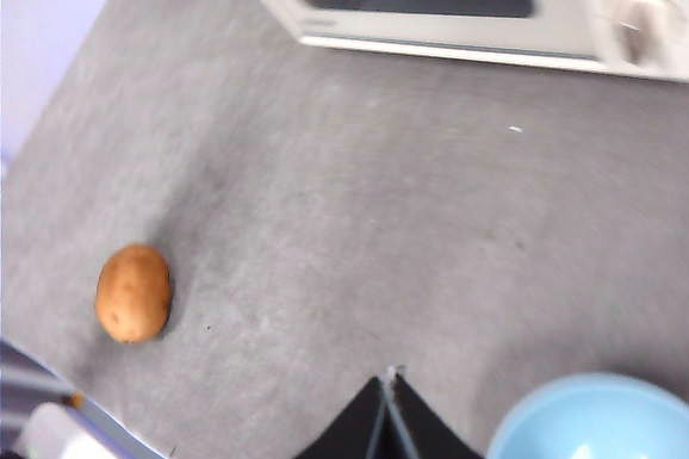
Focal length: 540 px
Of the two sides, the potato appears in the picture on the left.
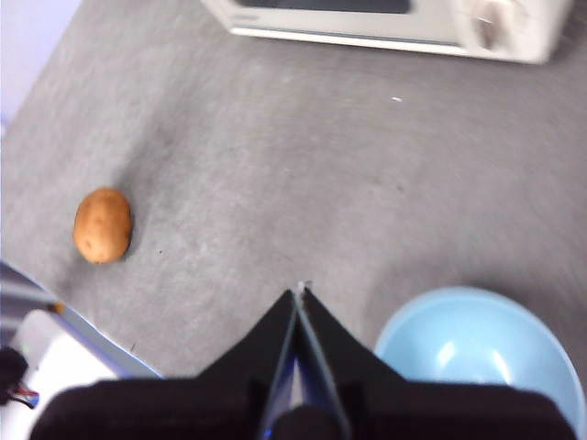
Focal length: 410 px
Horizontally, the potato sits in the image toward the left.
